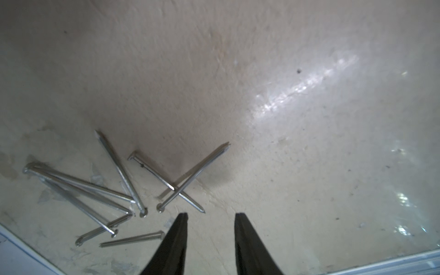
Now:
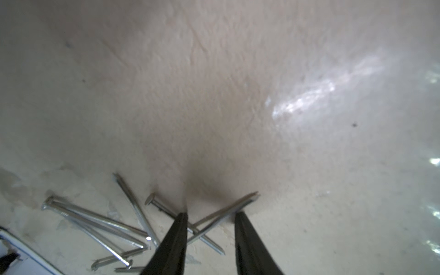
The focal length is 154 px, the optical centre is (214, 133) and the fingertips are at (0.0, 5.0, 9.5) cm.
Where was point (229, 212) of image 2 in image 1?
[205, 165]
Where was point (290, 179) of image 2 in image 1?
[254, 127]
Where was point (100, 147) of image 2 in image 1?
[82, 103]
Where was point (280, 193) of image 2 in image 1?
[248, 142]
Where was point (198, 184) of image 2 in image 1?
[176, 138]
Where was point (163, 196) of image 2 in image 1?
[145, 153]
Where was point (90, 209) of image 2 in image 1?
[73, 174]
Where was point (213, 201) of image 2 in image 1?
[190, 155]
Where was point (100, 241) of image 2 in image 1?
[84, 211]
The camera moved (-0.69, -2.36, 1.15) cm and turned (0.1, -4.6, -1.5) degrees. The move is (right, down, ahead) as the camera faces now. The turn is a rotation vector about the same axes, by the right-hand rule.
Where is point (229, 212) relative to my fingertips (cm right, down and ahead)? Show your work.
Same point in image 1: (205, 165)
Lens distortion: small
Without the rotation = (205, 165) rotated by (-0.1, 4.6, 1.5) degrees = (217, 165)
Parallax in y = 165 - 212 = -47 px
Pixels from centre = 165 - 133 = 32 px
Depth = (focal length * move down - pixels from centre * move ahead) / parallax = (154 * (-2.36) - 32 * 1.15) / (-47) = (-363.44 - 36.8) / (-47) = -400.24 / (-47) = 8.5 cm
Right of the camera ~ 0.8 cm
Down from the camera ~ 4.1 cm
Offset = (right, down, depth) - fingertips = (0.8, 4.1, 8.5) - (0.0, 5.0, 9.5) = (0.8, -0.9, -1.0) cm
Would the fingertips close on that exact spot? maybe
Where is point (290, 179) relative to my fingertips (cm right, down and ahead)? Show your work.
Same point in image 1: (254, 127)
Lens distortion: small
Without the rotation = (254, 127) rotated by (-0.1, 4.6, 1.5) degrees = (268, 128)
Parallax in y = 128 - 179 = -51 px
Pixels from centre = 128 - 133 = -5 px
Depth = (focal length * move down - pixels from centre * move ahead) / parallax = (154 * (-2.36) - (-5) * 1.15) / (-51) = (-363.44 - (-5.75)) / (-51) = -357.69 / (-51) = 7.0 cm
Right of the camera = (x - centre x) * depth / focal length = (290 - 214) * 7.0 / 154 = 3.5 cm
Down from the camera = (y - centre y) * depth / focal length = (179 - 133) * 7.0 / 154 = 2.1 cm
Offset = (right, down, depth) - fingertips = (3.5, 2.1, 7.0) - (0.0, 5.0, 9.5) = (3.5, -2.9, -2.5) cm
Would the fingertips close on that exact spot? no
